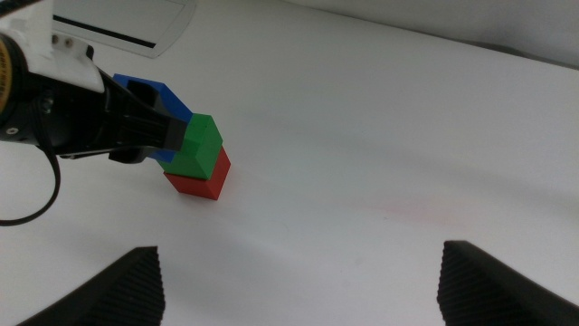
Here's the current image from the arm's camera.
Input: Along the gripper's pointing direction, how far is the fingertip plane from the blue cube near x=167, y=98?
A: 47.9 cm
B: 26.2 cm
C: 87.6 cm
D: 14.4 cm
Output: B
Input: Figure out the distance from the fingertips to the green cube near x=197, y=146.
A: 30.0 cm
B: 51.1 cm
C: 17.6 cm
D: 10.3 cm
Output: A
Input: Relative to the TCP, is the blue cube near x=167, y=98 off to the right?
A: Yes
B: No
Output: B
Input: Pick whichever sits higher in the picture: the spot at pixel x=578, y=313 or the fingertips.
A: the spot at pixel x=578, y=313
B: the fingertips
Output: B
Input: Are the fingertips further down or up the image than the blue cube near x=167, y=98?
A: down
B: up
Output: A
